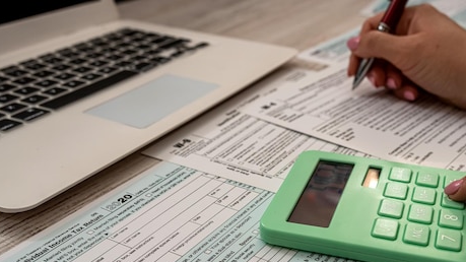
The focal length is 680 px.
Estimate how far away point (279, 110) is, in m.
0.478
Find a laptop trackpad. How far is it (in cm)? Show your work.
Location: (152, 101)
Endpoints: (87, 113), (216, 84)
Apparent span = √((216 - 87)² + (113 - 84)²) = 132 px
True span ≈ 9.1 cm
Depth = focal length · true span / apparent span = 680 · 9.1 / 132 = 46.9 cm
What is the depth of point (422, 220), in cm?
34.9
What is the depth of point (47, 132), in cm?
42.5
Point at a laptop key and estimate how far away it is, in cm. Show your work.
Location: (87, 89)
Endpoints: (43, 107), (137, 72)
Apparent span = √((137 - 43)² + (107 - 72)²) = 100 px
True span ≈ 7.0 cm
Depth = focal length · true span / apparent span = 680 · 7.0 / 100 = 47.6 cm
